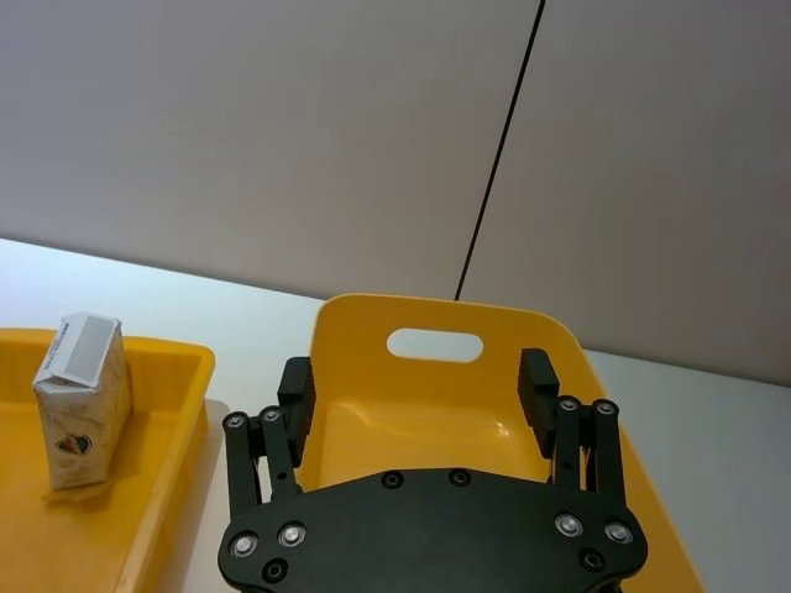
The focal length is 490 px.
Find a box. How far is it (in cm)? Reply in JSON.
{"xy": [80, 383], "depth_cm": 27.5}
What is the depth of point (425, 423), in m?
0.432
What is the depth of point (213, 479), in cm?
35.5
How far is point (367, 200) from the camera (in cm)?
48.2
